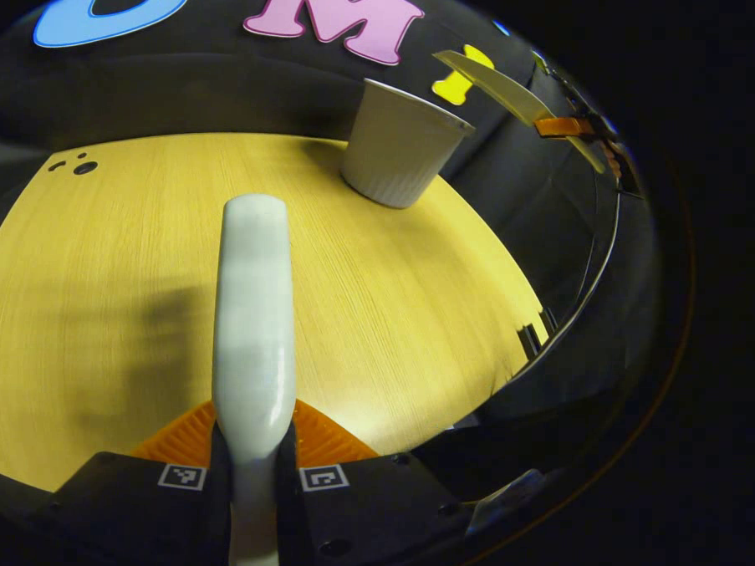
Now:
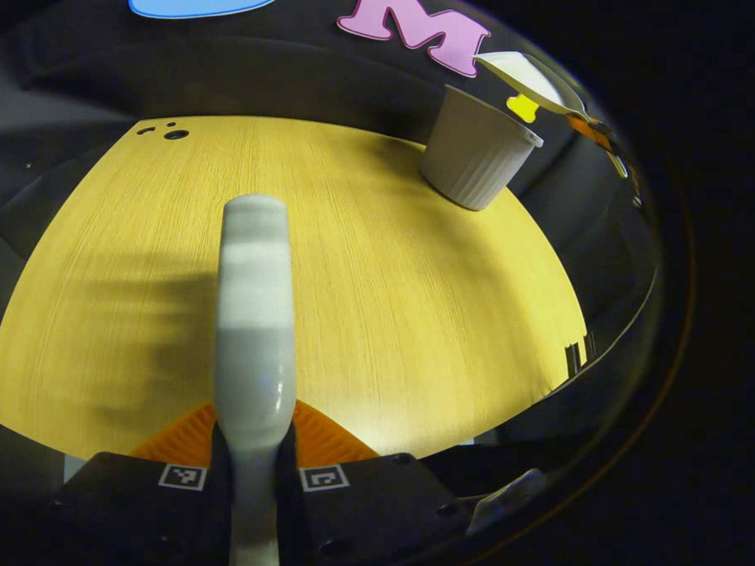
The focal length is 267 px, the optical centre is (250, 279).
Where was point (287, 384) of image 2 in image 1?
moved
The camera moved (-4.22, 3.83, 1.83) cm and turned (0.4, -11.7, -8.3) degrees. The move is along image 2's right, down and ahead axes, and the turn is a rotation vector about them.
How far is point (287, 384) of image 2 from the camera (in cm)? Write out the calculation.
Same point in image 1: it moved, so can't triangulate
Estimated depth ≈ 11.3 cm
